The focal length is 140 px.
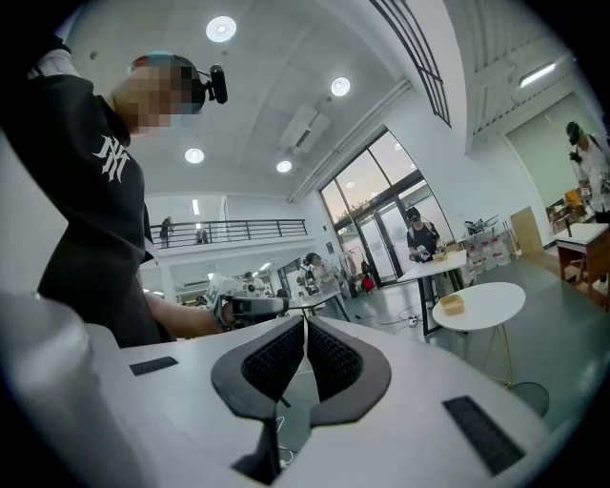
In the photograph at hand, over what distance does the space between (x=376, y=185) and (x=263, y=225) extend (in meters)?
4.057

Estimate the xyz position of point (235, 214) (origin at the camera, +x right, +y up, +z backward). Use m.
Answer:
(-2.473, 1.089, -4.779)

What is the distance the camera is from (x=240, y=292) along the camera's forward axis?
0.947ft

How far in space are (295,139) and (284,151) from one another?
1.472 metres

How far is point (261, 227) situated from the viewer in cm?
507.3

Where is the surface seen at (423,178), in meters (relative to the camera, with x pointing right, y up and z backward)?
(3.133, 1.777, -2.998)

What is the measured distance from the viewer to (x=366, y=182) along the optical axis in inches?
169.96

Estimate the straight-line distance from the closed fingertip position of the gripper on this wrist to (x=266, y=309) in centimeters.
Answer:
14.7

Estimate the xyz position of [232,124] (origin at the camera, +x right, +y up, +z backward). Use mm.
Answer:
(-2215, 3659, -3312)

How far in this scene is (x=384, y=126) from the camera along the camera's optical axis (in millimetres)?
3280

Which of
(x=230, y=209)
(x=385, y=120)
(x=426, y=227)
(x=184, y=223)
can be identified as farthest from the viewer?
(x=230, y=209)

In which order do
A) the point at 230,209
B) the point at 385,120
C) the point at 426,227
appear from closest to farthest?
the point at 426,227, the point at 385,120, the point at 230,209

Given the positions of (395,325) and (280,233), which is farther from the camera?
(280,233)

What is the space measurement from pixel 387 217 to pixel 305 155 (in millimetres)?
3852

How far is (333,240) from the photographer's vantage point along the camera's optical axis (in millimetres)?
5335

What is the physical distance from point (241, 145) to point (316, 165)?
111.02 inches

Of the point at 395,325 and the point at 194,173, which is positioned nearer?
the point at 395,325

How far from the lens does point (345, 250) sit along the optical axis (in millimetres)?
5217

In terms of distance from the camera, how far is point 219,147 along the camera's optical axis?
3.846 m

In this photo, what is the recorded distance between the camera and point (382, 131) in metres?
3.457

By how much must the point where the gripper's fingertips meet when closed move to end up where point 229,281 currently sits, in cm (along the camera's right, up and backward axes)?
(-15.4, -2.3, -17.3)

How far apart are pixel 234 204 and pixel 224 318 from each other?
5.514 meters

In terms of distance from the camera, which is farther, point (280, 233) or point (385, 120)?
point (280, 233)

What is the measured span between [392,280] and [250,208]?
5493 mm

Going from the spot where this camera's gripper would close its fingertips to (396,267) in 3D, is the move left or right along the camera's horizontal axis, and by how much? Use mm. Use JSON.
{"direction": "right", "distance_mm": 2719}

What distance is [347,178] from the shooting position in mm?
4841

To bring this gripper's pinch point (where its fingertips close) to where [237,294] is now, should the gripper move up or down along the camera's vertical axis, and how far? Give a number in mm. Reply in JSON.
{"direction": "down", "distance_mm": 51}
